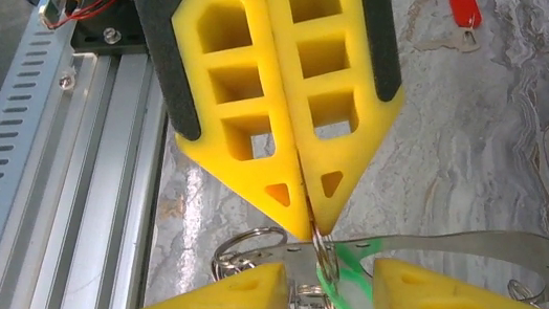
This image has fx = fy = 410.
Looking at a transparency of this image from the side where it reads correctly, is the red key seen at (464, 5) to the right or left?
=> right
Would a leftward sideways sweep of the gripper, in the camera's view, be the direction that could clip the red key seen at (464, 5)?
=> no
